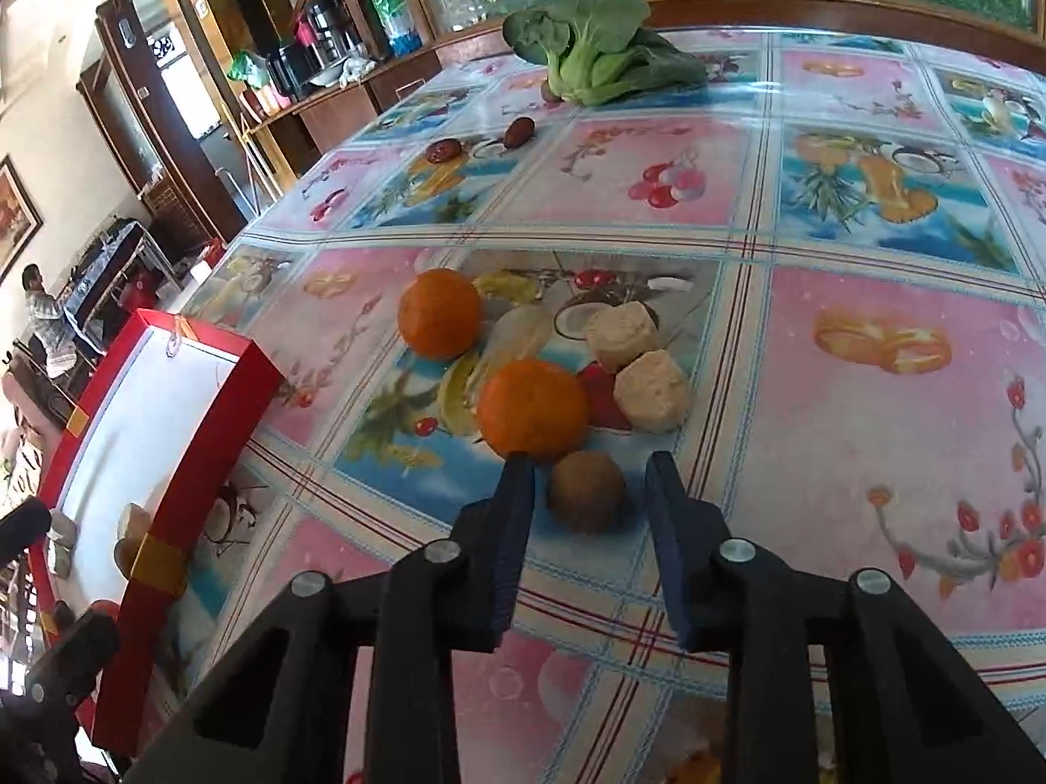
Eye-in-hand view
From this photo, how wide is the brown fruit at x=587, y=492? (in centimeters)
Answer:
Something like 2.2 centimeters.
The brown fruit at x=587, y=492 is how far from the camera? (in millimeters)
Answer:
I'd say 115 millimeters.
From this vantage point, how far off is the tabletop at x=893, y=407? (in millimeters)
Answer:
The tabletop at x=893, y=407 sits about 122 millimeters away.
